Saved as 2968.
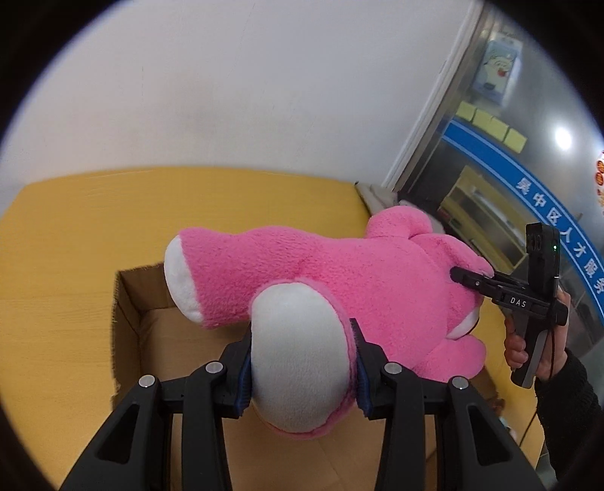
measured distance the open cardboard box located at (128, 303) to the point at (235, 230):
27.3 centimetres
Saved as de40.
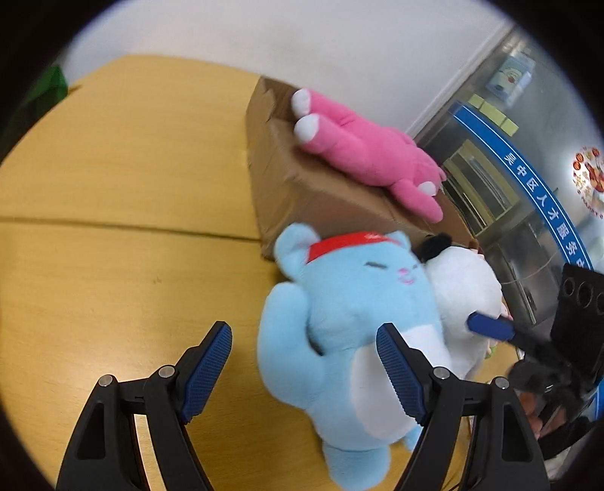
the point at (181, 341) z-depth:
14.8 centimetres
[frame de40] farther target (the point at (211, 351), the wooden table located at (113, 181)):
The wooden table located at (113, 181)
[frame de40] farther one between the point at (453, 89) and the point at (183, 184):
The point at (453, 89)
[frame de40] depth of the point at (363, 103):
80.9 centimetres
